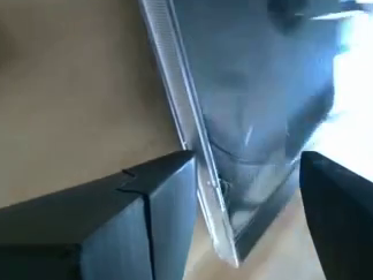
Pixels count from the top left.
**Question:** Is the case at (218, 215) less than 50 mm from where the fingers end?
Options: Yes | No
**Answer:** Yes

